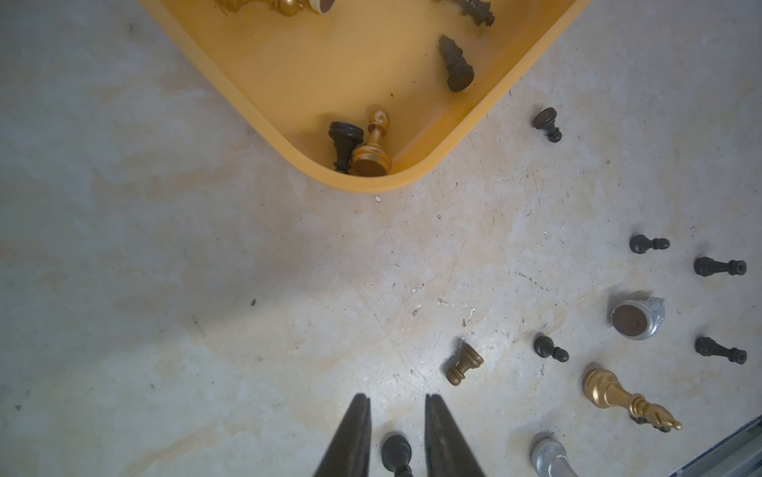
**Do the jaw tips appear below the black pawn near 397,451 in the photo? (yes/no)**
No

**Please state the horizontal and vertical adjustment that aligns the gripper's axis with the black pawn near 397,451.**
Right by 0.3 in, then down by 4.1 in

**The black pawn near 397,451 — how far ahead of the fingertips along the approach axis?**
1.5 in

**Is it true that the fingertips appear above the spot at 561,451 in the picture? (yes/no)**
Yes

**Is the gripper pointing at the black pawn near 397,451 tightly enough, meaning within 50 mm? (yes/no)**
No

